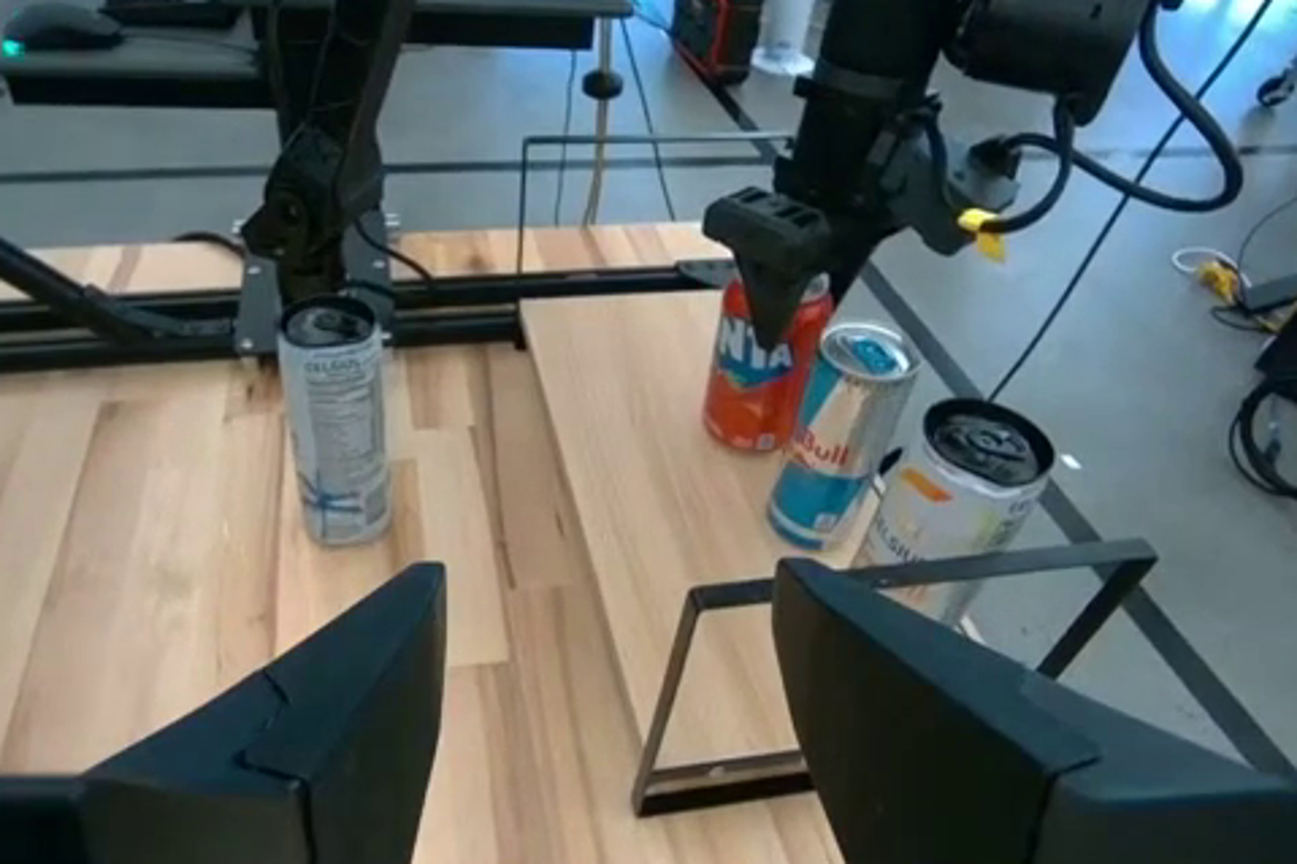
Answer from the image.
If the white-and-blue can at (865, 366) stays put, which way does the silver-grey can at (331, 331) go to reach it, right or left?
Right
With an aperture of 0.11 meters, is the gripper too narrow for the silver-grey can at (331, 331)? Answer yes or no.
No
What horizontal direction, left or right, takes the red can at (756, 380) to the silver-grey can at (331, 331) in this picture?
Left
